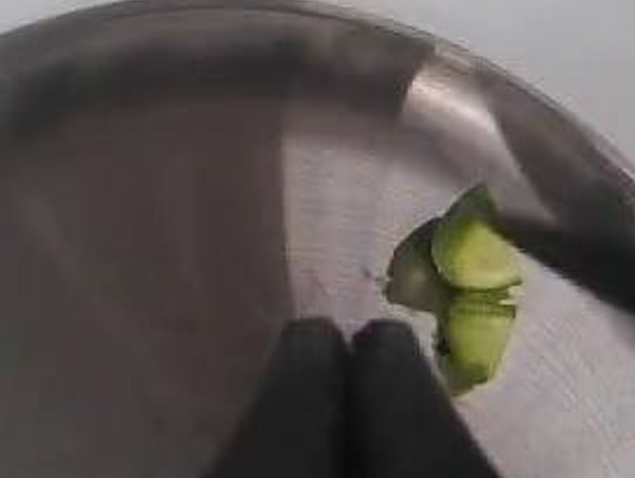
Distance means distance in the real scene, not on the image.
line length the point at [15, 373] to the point at [507, 362] = 0.104 m.
the point at [507, 362] z-depth = 0.249 m.
camera depth of the point at [615, 235] = 0.272 m.
